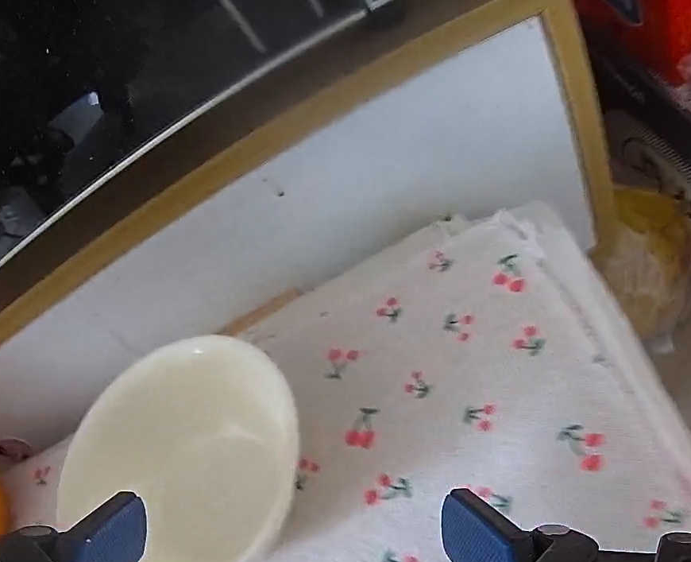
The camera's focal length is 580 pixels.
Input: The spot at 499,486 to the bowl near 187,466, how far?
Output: 138 millimetres
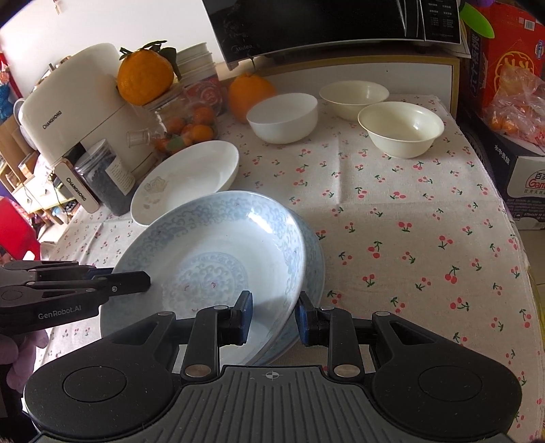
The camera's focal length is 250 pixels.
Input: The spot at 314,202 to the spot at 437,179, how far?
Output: 152 millimetres
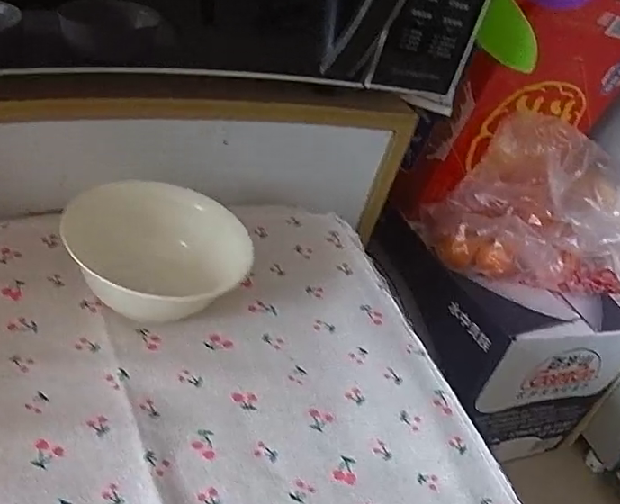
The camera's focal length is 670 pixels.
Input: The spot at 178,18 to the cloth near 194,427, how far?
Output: 235 millimetres
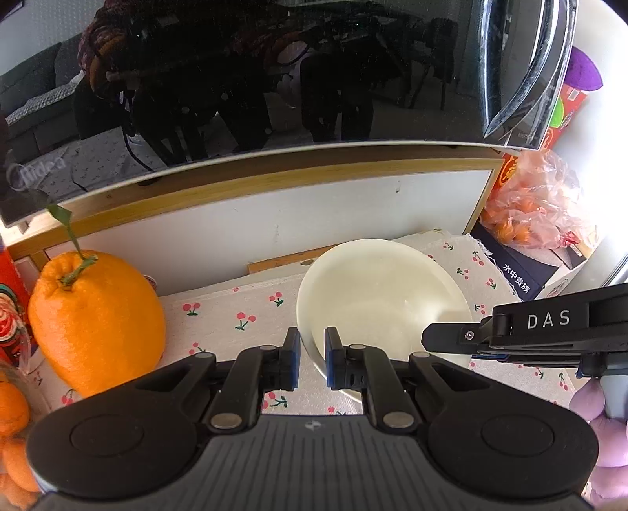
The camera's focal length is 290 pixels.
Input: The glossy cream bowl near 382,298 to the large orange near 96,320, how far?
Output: 187 millimetres
